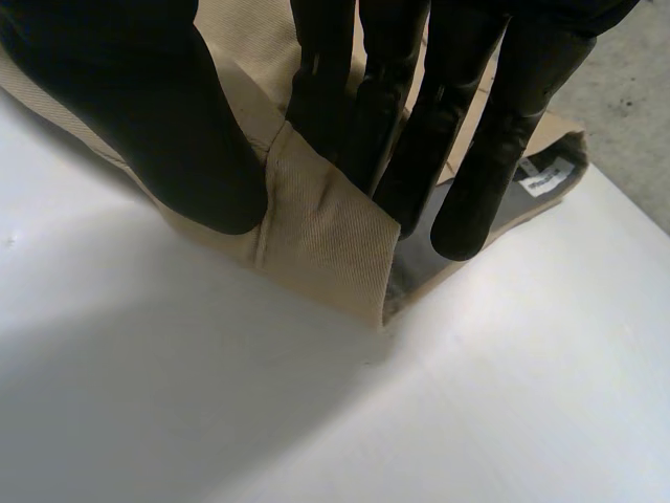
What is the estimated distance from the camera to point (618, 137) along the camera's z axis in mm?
540

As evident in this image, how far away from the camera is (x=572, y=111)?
571 mm

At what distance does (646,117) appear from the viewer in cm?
51.7

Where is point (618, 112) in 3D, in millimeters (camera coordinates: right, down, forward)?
(376, -178, 535)

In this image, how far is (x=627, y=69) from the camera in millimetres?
520

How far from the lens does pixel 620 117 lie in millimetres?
535

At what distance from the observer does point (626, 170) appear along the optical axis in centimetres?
54.1

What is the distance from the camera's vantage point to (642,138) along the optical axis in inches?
20.60

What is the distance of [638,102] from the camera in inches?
20.43

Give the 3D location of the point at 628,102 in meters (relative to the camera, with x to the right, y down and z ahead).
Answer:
(0.383, -0.188, 0.526)

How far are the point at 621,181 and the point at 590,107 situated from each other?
109 mm

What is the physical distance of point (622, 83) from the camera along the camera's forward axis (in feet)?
1.726

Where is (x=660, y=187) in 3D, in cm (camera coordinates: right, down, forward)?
(41.9, -7.8, 52.0)
